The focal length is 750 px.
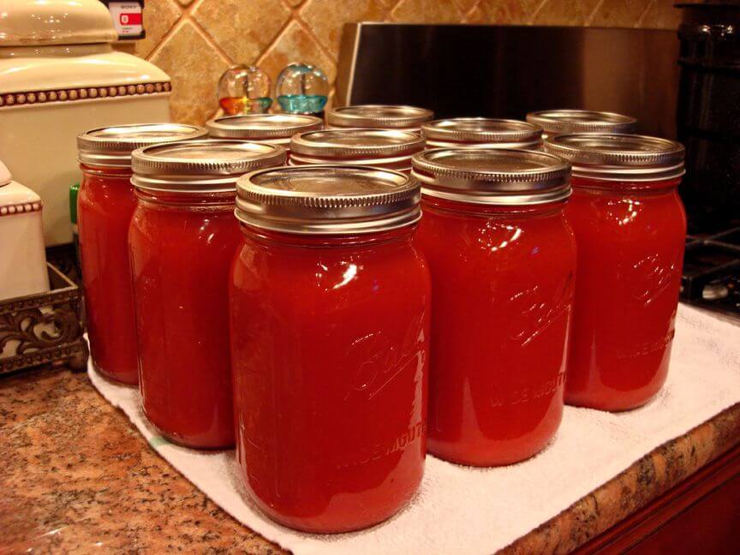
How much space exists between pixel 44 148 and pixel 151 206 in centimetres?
31

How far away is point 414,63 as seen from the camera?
4.15 feet

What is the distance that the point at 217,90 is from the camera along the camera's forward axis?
3.62ft

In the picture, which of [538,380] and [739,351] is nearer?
[538,380]

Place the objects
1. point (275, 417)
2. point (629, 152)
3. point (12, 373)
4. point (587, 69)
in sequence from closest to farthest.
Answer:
1. point (275, 417)
2. point (629, 152)
3. point (12, 373)
4. point (587, 69)

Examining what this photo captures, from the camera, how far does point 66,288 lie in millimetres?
695

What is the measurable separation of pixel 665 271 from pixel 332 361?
33 cm

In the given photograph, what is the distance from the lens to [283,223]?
0.44 metres

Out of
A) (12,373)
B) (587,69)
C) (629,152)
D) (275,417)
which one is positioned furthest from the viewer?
(587,69)

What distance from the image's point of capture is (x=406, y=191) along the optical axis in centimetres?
46

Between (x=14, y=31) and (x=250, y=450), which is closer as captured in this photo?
(x=250, y=450)

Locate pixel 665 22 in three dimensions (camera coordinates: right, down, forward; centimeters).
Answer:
(68, -59, 173)

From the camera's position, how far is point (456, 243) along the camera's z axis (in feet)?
1.73

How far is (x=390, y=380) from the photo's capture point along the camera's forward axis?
48 centimetres

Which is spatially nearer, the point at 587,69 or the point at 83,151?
the point at 83,151

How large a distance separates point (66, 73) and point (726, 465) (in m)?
0.77

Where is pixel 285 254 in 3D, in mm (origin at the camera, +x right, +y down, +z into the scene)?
(-51, -14, 455)

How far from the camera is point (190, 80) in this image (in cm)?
109

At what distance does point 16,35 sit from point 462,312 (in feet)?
1.81

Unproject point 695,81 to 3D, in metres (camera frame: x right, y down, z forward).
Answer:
(0.46, -0.28, 1.06)

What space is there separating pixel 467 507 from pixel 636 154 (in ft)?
0.99

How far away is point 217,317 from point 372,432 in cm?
15

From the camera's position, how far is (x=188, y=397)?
579mm
